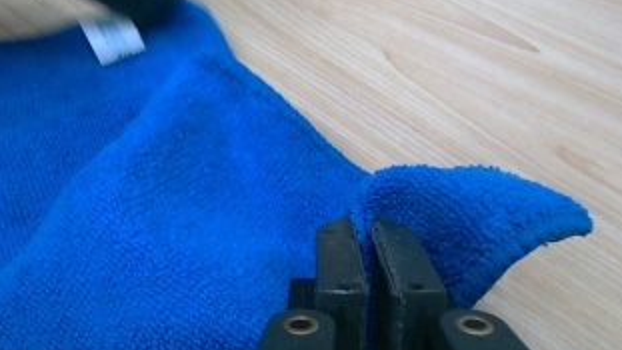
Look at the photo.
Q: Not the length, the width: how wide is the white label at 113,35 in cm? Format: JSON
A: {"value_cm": 2.0}
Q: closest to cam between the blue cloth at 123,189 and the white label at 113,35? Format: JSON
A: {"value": "blue cloth"}
